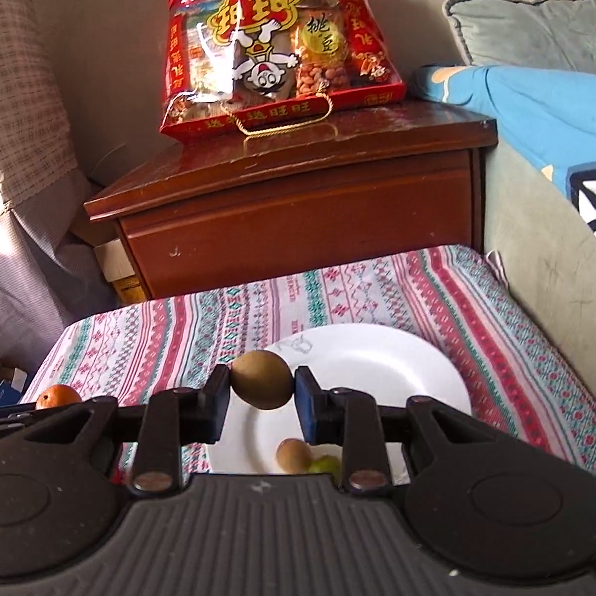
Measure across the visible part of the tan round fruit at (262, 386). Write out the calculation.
Physical size ~ 2.3 cm
Endpoints: (261, 350), (263, 409)
Size in the image = sqrt((263 - 261)**2 + (409 - 350)**2) = 59 px
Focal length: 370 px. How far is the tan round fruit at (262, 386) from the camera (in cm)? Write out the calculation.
Depth = focal length * physical size / size in the image = 370 * 2.3 / 59 = 14.4 cm
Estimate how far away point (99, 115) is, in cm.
74.2
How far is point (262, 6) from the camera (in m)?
0.423
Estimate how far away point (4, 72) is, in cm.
44.5
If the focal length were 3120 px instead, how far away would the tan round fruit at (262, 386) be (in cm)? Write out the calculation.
Depth = focal length * physical size / size in the image = 3120 * 2.3 / 59 = 121.6 cm
